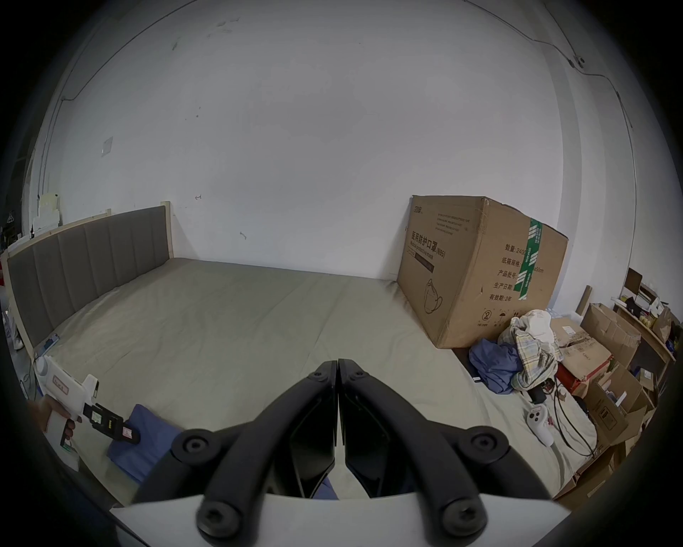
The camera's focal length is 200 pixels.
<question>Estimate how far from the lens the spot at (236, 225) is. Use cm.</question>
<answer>105.4 cm</answer>
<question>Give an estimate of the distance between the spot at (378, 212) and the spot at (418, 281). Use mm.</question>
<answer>434 mm</answer>
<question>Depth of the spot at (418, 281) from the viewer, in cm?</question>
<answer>86.1 cm</answer>
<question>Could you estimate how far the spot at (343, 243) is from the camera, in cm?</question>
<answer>110.5 cm</answer>
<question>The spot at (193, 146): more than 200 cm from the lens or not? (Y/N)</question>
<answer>N</answer>
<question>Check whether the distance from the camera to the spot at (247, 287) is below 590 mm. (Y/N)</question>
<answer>N</answer>
